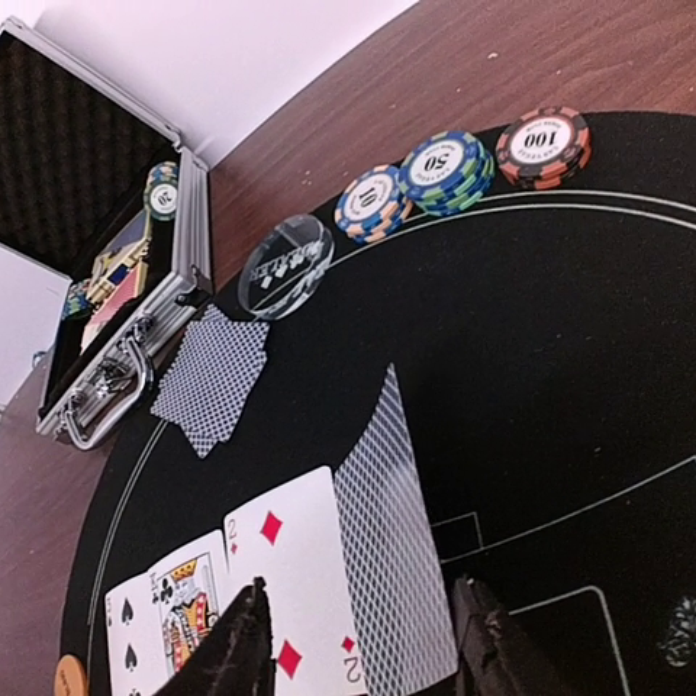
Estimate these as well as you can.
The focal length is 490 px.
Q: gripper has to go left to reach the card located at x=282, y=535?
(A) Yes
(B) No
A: (A) Yes
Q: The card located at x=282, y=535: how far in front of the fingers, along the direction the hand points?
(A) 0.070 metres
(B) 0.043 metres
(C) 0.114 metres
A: (A) 0.070 metres
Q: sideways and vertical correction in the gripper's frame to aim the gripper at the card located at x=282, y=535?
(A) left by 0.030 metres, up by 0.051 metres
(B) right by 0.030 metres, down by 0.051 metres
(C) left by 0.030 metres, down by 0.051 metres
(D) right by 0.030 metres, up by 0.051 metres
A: (C) left by 0.030 metres, down by 0.051 metres
